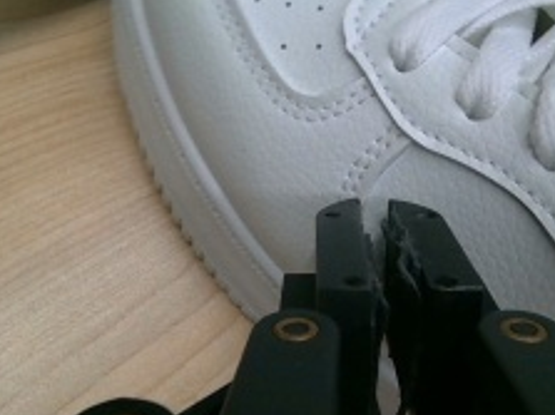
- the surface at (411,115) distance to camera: 4.0 inches
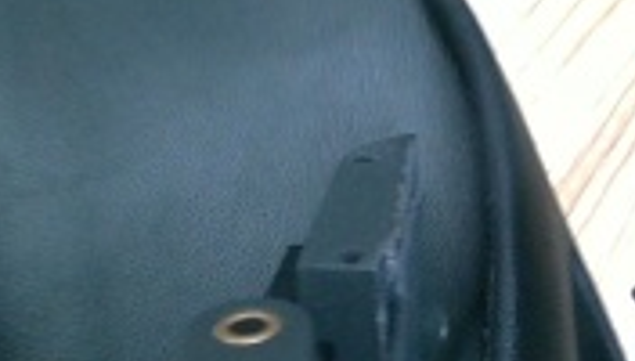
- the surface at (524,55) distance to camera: 6.8 inches
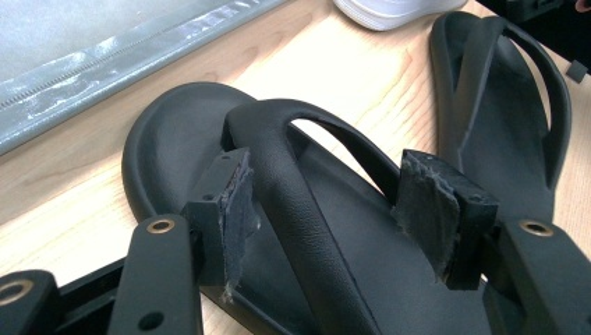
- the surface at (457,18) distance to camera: 13.5 inches
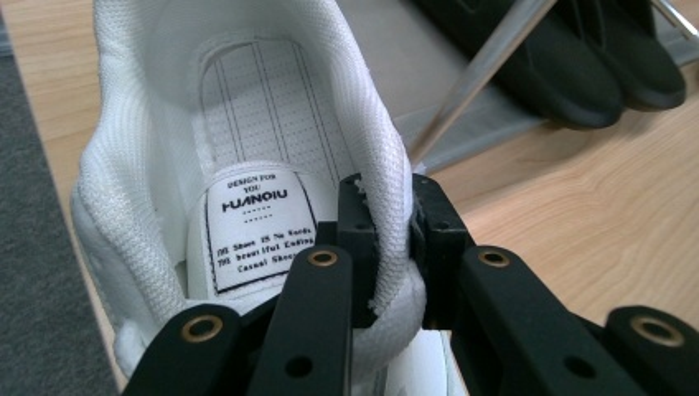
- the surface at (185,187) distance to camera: 5.6 inches
